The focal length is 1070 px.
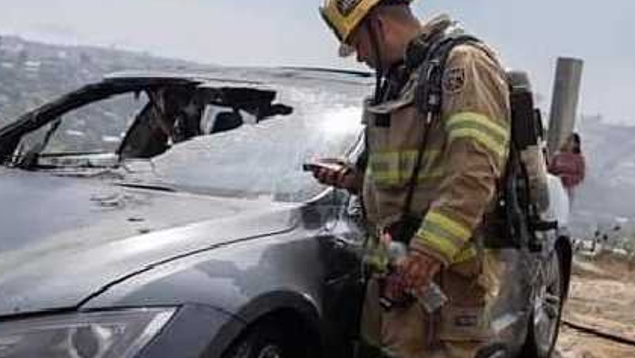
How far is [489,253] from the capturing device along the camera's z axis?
11.2ft

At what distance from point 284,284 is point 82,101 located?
69.5 inches

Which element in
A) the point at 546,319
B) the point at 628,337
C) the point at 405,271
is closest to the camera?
the point at 405,271

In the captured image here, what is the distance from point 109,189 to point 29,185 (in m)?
0.27

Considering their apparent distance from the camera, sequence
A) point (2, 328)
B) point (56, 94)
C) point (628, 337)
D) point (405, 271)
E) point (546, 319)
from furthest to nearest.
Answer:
point (628, 337)
point (546, 319)
point (56, 94)
point (405, 271)
point (2, 328)

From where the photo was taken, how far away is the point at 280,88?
4297 millimetres

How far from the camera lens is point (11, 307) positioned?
251 centimetres

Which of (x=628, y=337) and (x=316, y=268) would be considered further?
(x=628, y=337)

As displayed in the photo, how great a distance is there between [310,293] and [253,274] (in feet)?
0.93

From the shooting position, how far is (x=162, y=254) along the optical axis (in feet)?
9.42

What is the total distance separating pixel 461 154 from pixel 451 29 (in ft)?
1.55

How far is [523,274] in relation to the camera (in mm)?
5017

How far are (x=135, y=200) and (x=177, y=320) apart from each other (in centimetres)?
89

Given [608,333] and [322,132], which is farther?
[608,333]

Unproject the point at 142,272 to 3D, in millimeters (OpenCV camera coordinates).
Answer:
(-449, 242, 2734)

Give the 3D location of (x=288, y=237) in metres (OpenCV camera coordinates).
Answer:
(-0.09, 0.18, 3.30)

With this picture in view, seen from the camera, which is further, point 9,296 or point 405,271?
point 405,271

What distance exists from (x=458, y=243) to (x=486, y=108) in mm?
412

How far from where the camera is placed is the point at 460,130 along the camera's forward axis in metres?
3.17

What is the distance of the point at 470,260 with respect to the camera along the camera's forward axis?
3.32m

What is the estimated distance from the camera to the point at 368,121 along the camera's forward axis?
3.44 metres

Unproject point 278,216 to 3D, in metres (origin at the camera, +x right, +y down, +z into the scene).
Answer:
(-0.12, 0.12, 3.40)

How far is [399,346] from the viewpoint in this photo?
129 inches
